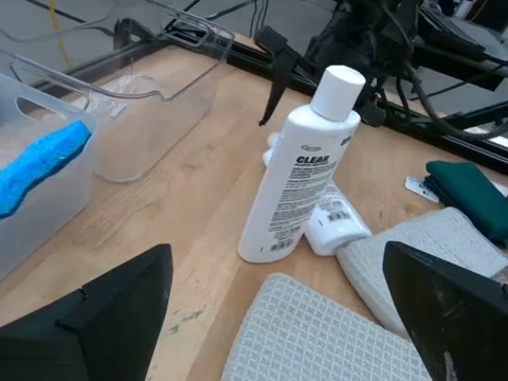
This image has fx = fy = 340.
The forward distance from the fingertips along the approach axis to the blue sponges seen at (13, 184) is 12.0cm.
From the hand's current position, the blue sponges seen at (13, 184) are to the left.
